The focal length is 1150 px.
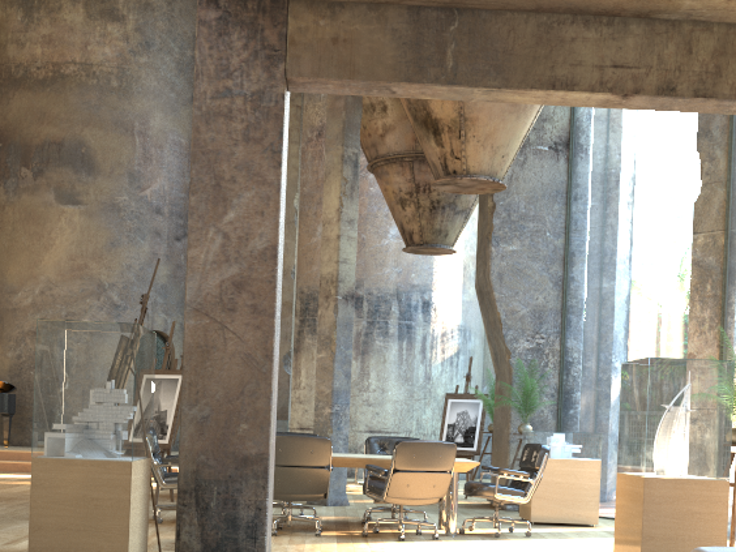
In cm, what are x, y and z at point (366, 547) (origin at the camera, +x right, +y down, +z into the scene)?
(-2, 220, 914)

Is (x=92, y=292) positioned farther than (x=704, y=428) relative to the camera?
No

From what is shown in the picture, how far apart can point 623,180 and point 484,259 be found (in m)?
15.7

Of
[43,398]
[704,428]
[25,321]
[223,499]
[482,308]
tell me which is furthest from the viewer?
[704,428]

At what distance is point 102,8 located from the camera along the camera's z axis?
2191 cm

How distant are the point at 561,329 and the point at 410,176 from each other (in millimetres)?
3784

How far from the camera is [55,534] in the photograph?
666 cm

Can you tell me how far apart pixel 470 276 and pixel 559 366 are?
8.29m

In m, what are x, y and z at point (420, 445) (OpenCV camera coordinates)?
(0.46, 1.46, 9.79)

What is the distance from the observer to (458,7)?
8.09 meters

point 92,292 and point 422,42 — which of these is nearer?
point 422,42

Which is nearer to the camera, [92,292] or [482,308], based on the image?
[482,308]

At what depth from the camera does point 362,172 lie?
2162cm

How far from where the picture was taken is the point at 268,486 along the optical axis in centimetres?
765

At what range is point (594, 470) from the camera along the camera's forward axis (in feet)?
39.9

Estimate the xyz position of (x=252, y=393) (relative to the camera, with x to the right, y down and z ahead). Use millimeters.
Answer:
(-782, 794, 7721)

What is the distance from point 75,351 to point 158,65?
82.0 ft

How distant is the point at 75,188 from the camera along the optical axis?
21406 mm

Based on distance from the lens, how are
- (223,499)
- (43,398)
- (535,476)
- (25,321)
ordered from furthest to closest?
(43,398)
(25,321)
(535,476)
(223,499)

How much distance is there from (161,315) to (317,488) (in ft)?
41.3

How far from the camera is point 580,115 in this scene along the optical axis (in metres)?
27.9

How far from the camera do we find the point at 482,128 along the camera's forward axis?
12.3 meters

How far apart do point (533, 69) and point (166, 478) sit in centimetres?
501
